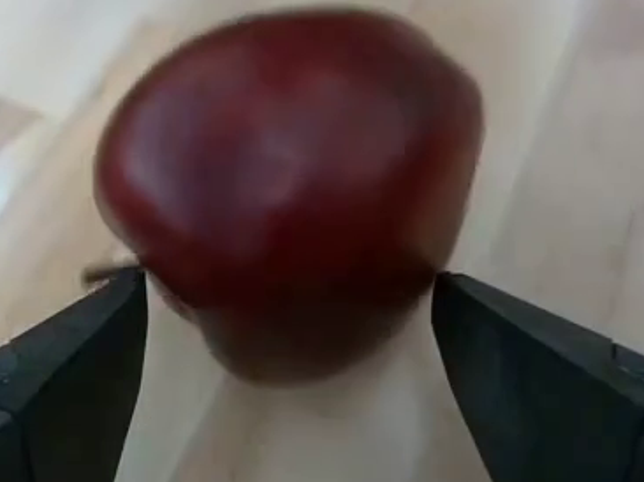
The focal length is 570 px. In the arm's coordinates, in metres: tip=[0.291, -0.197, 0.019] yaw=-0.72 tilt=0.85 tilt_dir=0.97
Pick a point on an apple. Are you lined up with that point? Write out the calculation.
Apple: pixel (292, 139)
Spot straight below the gripper: (293, 294)
Offset right in the picture ≈ 0.002 m
Offset up in the picture ≈ 0.015 m
Picture right, in the arm's axes = (cos(yaw), sin(yaw)) = (cos(-0.72), sin(-0.72)) = (0.752, -0.659)
Picture up, in the arm's axes = (-sin(yaw), cos(yaw)) = (0.659, 0.752)
Move = offset right * picture right + offset up * picture up = 0.002 * (0.752, -0.659) + 0.015 * (0.659, 0.752) = (0.011, 0.010) m
New position = tip + move = (0.291, -0.197) + (0.011, 0.010) = (0.302, -0.187) m
Length of the move = sqrt(0.011^2 + 0.010^2) = 0.015 m
Lined up (within 0.02 m)? 0.015 < 0.02, so yes
